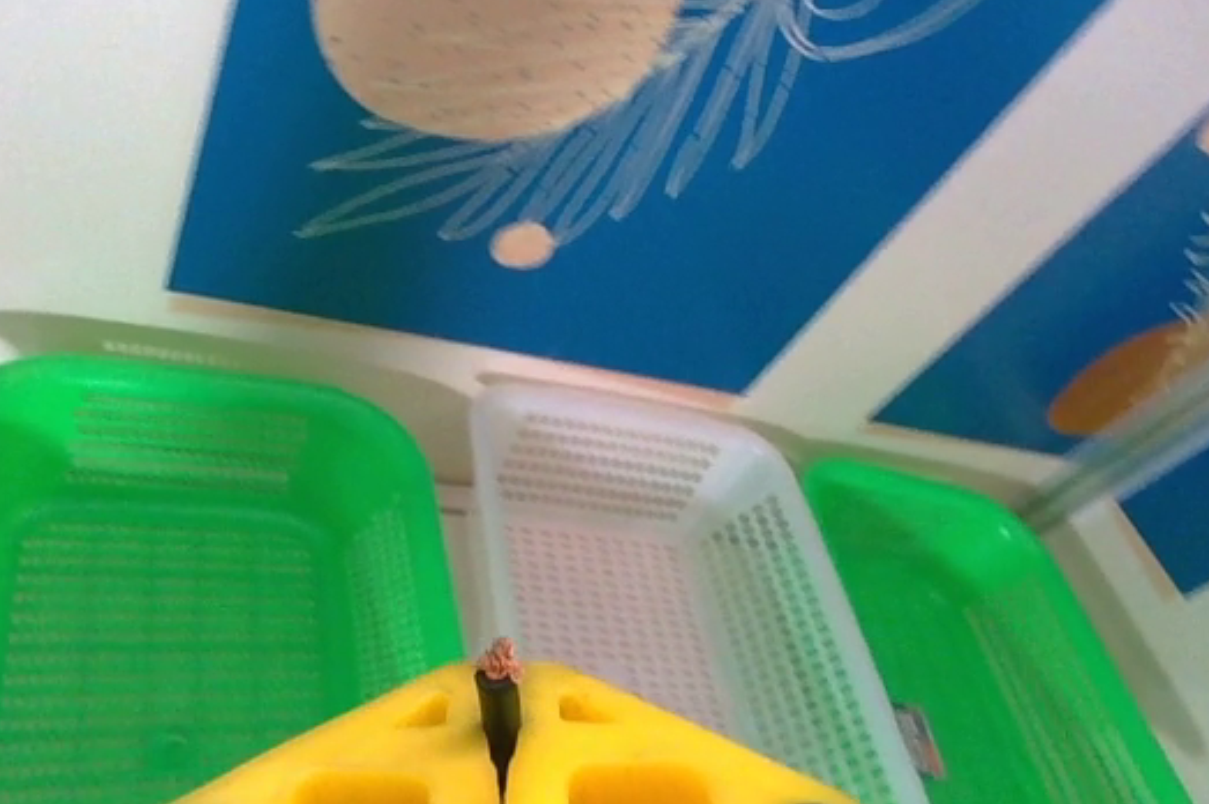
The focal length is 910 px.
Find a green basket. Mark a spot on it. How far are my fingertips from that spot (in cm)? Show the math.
Where the fingertips would meet: pixel (506, 715), depth ≈ 9.4 cm
Green basket: pixel (1057, 788), depth ≈ 69.6 cm
Ahead = object depth − fingertip depth = 69.6 − 9.4 = 60.2 cm
Right of the fingertips ≈ 43.6 cm
Down from the fingertips ≈ 28.4 cm
Straight-line distance = √(ahead² + right² + down²) = √(60.2² + 43.6² + 28.4²) = 79.6 cm
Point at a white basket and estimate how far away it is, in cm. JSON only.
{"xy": [653, 551], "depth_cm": 71.0}
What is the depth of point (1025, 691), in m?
0.74
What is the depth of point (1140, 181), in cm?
57.0
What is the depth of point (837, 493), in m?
0.73
